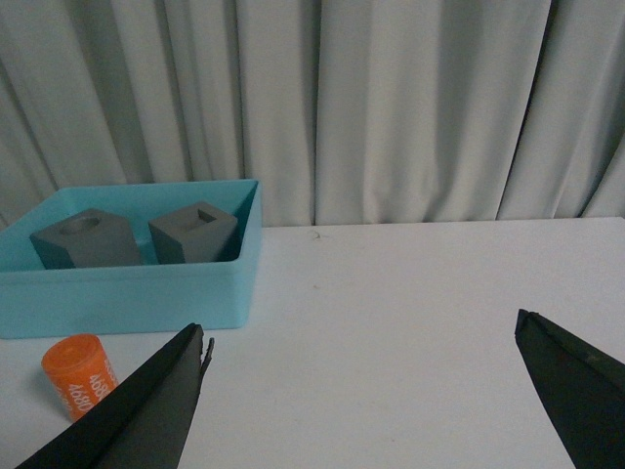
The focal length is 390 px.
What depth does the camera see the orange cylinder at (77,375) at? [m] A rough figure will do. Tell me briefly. The depth is 0.33 meters.
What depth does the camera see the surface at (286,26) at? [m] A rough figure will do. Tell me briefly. The depth is 0.52 meters.
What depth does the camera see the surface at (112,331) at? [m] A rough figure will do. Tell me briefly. The depth is 0.47 meters.
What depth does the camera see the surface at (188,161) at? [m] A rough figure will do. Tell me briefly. The depth is 0.64 meters.
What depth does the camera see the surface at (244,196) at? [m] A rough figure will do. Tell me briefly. The depth is 0.63 meters.
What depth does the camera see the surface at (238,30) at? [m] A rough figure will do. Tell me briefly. The depth is 0.51 meters.
